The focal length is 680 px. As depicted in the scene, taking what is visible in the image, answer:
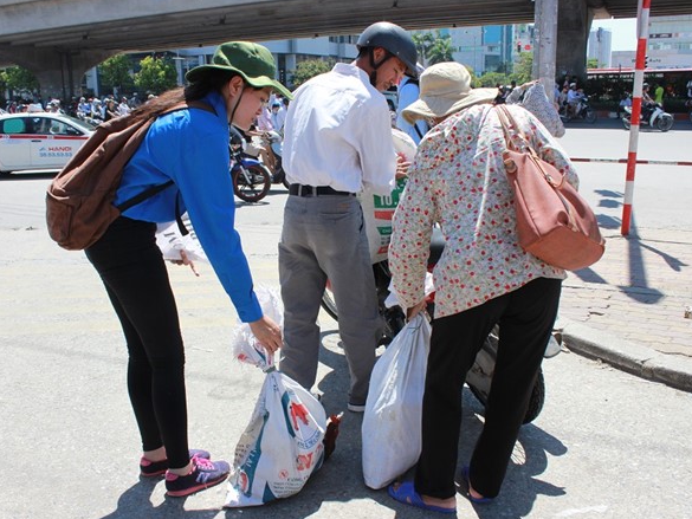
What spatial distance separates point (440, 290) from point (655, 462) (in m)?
1.50

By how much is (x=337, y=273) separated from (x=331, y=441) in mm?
790

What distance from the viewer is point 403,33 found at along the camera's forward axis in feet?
10.7

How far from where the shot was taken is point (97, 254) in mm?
2600

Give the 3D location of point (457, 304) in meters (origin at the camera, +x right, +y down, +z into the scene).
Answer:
(0.40, 0.16, 2.45)

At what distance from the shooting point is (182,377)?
2.87 metres

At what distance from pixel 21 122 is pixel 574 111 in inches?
854

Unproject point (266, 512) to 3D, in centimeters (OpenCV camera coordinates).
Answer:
(-33, 104, 280)

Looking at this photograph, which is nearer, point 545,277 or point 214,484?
point 545,277

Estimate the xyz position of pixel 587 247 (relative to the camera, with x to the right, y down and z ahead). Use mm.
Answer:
(812, -40, 2289)

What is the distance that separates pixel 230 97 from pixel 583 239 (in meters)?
1.40

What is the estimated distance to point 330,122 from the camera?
3.08 metres

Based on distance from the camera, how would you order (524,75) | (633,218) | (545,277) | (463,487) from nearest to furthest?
(545,277)
(463,487)
(633,218)
(524,75)

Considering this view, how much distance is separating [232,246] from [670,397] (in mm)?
2753

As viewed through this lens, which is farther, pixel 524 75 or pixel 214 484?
pixel 524 75

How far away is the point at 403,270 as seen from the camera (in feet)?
8.76

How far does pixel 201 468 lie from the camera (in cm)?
300

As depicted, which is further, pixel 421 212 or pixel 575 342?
pixel 575 342

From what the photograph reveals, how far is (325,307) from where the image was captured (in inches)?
185

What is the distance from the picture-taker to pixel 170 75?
2558 inches

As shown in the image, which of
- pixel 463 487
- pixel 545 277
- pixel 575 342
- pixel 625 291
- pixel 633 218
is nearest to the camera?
pixel 545 277

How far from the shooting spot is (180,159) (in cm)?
244

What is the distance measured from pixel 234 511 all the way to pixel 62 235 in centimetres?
131
